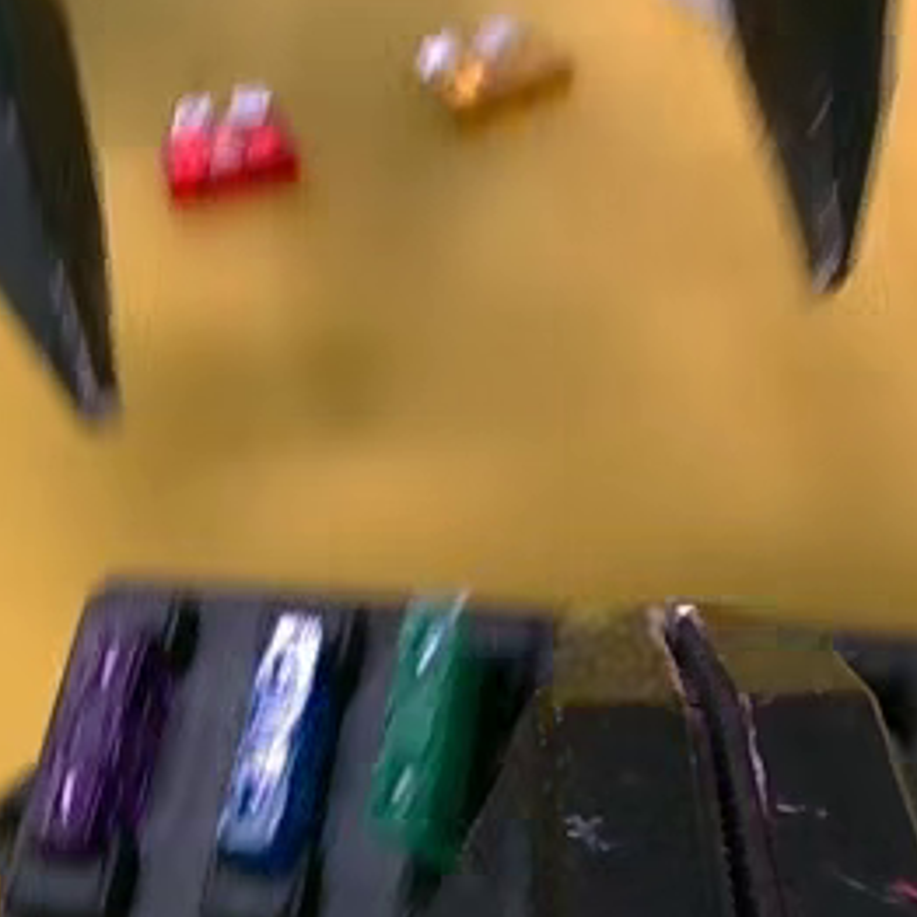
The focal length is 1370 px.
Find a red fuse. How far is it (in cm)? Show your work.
Pixel: (229, 138)
Endpoints: (161, 155), (284, 129)
Size in the image = sqrt((284 - 161)^2 + (155 - 129)^2) = 126 px
Actual size: about 1.8 cm
Depth = focal length * actual size / size in the image = 1370 * 1.8 / 126 = 19.6 cm
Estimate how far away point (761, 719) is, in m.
0.07
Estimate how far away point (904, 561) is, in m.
0.16
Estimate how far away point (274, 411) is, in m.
0.18
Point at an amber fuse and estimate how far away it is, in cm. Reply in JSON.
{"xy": [488, 61], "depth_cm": 20.4}
